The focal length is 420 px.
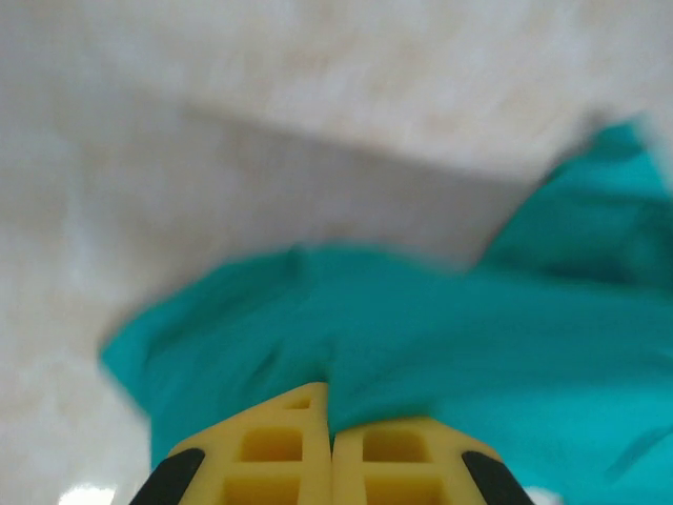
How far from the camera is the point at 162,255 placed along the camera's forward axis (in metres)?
0.20

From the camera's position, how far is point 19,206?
182mm

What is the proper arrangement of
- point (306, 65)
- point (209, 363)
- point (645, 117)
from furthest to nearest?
point (645, 117), point (306, 65), point (209, 363)

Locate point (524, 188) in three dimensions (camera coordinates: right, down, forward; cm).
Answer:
(12.1, -4.2, 25.6)

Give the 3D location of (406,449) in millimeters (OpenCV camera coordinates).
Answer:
(14, 34, 73)

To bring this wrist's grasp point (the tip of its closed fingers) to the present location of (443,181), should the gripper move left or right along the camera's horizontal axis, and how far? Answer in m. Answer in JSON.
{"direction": "right", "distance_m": 0.065}

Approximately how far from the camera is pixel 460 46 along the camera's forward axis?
251mm

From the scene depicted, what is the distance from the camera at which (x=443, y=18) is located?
0.817 feet

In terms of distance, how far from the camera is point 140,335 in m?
0.19

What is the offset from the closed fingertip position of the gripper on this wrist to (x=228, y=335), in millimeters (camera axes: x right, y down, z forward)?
(-46, 1, 90)

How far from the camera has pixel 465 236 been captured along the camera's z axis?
0.795ft

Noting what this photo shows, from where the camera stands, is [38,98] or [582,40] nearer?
[38,98]

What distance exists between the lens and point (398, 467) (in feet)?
0.20

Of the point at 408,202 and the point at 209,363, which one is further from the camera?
the point at 408,202

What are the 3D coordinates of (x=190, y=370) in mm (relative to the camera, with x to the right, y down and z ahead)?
(-60, 50, 178)

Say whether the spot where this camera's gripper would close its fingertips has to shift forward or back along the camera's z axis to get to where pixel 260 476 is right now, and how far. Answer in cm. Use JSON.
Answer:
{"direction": "back", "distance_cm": 3.4}

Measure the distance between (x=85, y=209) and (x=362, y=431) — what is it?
0.573ft

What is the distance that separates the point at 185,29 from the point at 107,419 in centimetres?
19.1

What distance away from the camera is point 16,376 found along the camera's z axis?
17.7 cm

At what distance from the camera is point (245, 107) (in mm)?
213

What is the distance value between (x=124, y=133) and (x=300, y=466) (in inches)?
7.37

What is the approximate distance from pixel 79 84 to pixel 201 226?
86 millimetres

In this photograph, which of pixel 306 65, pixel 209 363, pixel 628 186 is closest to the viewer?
pixel 209 363

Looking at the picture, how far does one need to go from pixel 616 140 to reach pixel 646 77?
2.50 inches

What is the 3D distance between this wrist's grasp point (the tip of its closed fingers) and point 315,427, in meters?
0.02

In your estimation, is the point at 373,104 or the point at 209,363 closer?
the point at 209,363

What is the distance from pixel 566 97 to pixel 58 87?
29.5 cm
